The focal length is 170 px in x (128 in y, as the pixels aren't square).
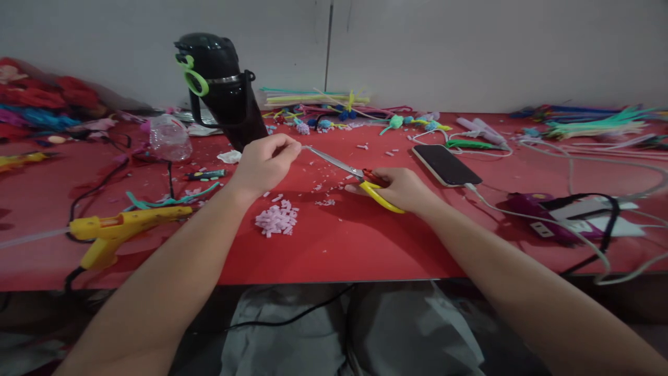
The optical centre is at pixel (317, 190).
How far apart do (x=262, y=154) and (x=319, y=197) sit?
146mm

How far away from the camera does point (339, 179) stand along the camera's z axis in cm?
33.6

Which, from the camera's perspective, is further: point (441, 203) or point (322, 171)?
point (322, 171)

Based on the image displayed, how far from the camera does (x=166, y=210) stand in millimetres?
236

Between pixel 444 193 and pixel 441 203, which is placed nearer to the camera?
pixel 441 203

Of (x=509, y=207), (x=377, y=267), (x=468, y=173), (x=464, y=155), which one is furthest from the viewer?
(x=464, y=155)

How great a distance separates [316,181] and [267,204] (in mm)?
111

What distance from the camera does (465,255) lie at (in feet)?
0.689

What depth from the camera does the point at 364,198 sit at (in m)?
0.300

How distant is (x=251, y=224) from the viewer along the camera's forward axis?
0.882ft

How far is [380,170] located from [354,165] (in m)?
0.101

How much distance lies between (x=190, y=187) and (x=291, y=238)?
9.35 inches

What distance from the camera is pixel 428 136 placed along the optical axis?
1.522ft

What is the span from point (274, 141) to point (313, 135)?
0.269 m

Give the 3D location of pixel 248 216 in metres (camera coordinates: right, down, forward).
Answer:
(-0.115, 0.057, 0.280)

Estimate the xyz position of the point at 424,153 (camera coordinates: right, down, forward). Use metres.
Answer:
(0.243, -0.110, 0.385)

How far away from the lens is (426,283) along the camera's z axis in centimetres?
29.9

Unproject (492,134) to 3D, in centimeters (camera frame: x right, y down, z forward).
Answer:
(45.6, -19.2, 44.0)

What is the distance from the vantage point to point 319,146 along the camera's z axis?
41.9 centimetres

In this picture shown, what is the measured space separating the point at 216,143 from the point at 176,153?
0.098 metres

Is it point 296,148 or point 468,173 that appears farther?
point 468,173

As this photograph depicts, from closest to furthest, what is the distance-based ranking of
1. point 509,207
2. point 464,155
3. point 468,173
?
point 509,207, point 468,173, point 464,155

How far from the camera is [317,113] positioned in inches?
19.78
